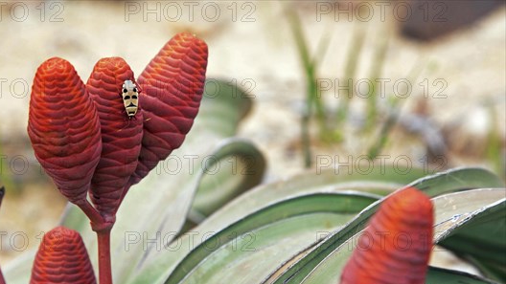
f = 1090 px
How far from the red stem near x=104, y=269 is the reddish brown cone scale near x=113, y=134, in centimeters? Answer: 5.4 cm
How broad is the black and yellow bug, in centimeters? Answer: 0.5 cm
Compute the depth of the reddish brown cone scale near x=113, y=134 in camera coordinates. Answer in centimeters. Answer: 33.7 cm
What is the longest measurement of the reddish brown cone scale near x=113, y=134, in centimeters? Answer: 4.8 cm
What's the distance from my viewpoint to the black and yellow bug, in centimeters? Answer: 33.0 cm
